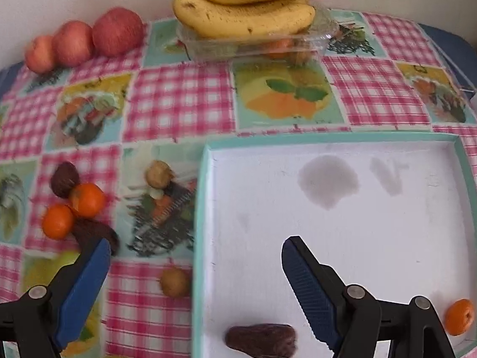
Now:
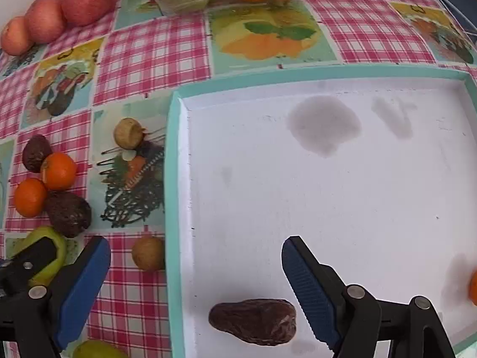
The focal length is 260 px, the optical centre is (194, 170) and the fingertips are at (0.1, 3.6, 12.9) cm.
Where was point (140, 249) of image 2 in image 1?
[168, 279]
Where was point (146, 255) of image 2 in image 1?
[173, 285]
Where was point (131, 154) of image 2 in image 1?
[158, 193]
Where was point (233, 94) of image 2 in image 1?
[254, 150]
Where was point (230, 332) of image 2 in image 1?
[241, 349]
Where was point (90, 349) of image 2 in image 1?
out of view
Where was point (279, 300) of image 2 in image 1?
[284, 325]
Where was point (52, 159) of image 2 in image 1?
[83, 189]
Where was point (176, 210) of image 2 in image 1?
[201, 248]
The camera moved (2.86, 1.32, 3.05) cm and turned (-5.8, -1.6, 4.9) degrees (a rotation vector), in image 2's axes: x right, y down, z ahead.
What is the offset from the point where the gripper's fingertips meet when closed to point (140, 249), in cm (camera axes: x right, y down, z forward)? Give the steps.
Same point in image 1: (168, 279)
Lens distortion: small
Corrected for the turn = (168, 279) rotated by (5.8, 1.6, -4.9) degrees = (184, 250)
Disparity in x = 184 - 140 = 44 px
Pixels from centre = 184 - 194 = -10 px
Depth = (focal length * move right - pixels from centre * move ahead) / disparity = (260 * 2.86 - (-10) * 3.05) / 44 = (743.6 - (-30.5)) / 44 = 774.1 / 44 = 17.6 cm
Right of the camera: about -3.8 cm
Down from the camera: about 5.6 cm
Offset = (right, down, depth) - fingertips = (-3.8, 5.6, 17.6) - (0.1, 3.6, 12.9) = (-3.9, 2.0, 4.7) cm
Between the fingers? no
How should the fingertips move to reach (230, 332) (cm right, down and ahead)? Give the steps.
Same point in image 1: (241, 349)
Lens distortion: too large to triangulate
Depth: about 13.7 cm
Right of the camera: about 2.2 cm
Down from the camera: about 10.0 cm
Offset = (right, down, depth) - fingertips = (2.2, 10.0, 13.7) - (0.1, 3.6, 12.9) = (2.1, 6.4, 0.8) cm
Between the fingers? no
